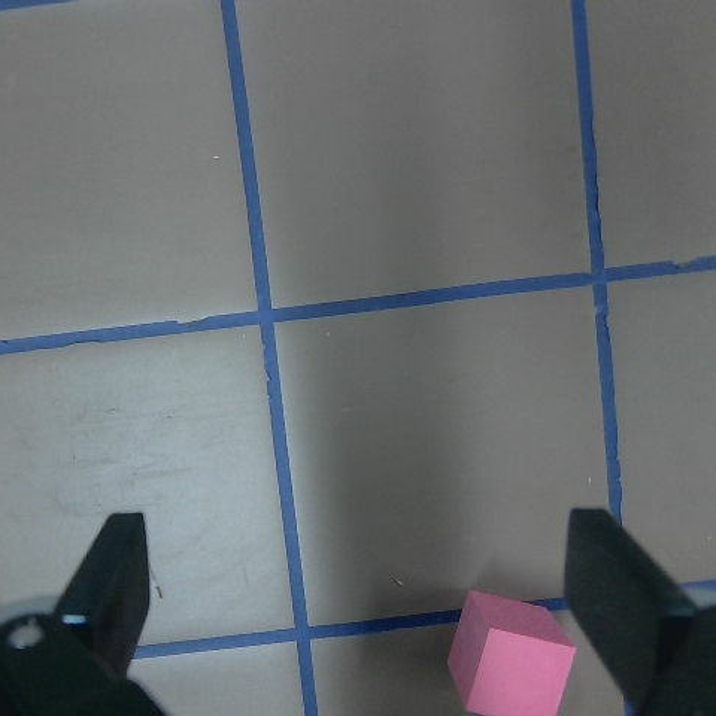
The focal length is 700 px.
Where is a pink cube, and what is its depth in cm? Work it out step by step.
Location: (510, 654)
Edge pixels: (451, 646), (569, 675)
Size in pixels = sqrt((569 - 451)^2 + (675 - 646)^2) = 122 px
Physical size: about 8.2 cm
Distance = focal length * physical size / size in pixels = 700 * 8.2 / 122 = 47.0 cm
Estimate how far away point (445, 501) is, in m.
0.507
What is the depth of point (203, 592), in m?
0.513
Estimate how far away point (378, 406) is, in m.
0.502
